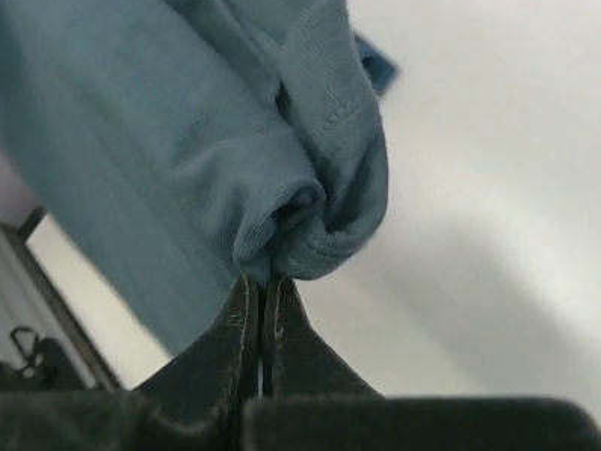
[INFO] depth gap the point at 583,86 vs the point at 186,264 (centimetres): 28.1
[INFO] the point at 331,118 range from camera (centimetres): 13.8
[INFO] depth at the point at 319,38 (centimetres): 14.3
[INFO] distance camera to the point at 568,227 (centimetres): 42.5
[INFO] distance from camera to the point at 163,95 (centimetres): 15.2
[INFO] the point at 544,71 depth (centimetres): 46.3
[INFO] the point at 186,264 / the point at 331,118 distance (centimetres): 6.0
